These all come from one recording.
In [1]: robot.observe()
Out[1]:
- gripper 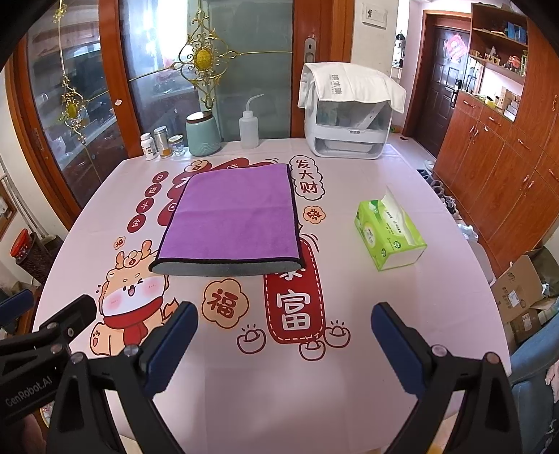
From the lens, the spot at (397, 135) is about 276.3 cm away.
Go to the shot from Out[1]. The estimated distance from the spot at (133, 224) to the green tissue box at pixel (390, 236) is 57.7 cm.
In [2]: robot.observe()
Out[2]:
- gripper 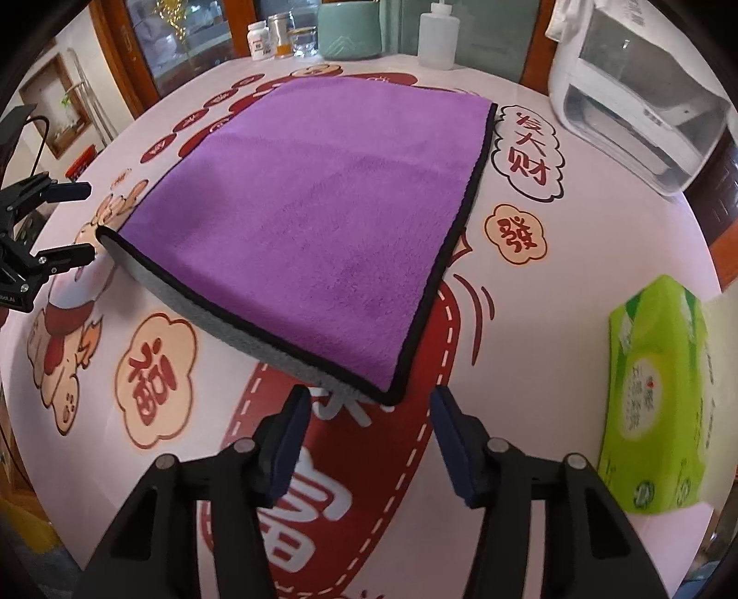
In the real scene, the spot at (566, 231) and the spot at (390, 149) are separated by 15.7 cm, point to point.
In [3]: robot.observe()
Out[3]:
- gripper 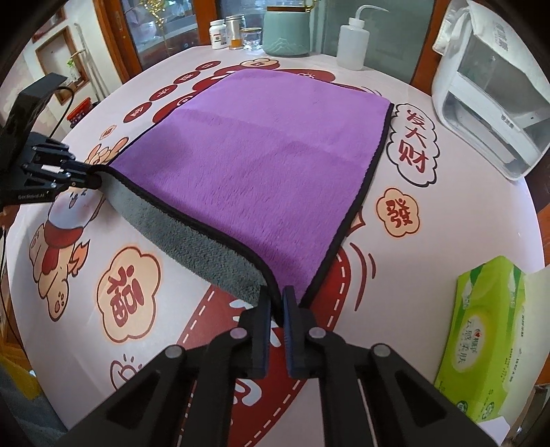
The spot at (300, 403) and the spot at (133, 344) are 14.2 cm apart.
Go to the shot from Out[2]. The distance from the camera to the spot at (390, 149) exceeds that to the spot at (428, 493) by 8.5 cm.
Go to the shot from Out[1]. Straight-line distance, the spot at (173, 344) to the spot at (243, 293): 28.4 cm.
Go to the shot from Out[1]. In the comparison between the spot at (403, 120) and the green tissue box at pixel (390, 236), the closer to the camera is the green tissue box at pixel (390, 236).
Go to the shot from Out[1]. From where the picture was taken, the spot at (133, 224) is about 47.4 cm away.
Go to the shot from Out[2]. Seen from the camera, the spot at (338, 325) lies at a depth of 14.6 cm.
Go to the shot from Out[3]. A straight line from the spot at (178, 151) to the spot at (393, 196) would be 23.6 cm long.
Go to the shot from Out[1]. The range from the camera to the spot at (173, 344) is 7.9 cm.
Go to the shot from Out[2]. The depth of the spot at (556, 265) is 16.4 cm.
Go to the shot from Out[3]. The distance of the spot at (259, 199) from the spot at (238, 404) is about 16.7 cm.
